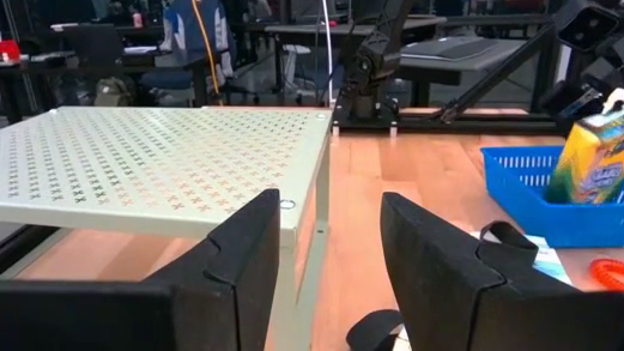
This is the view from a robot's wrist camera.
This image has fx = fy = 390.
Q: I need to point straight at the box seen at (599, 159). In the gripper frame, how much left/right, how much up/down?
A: The gripper should go 27.1 cm right and 8.2 cm down.
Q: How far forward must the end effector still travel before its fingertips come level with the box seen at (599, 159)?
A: Around 22.8 cm to go.
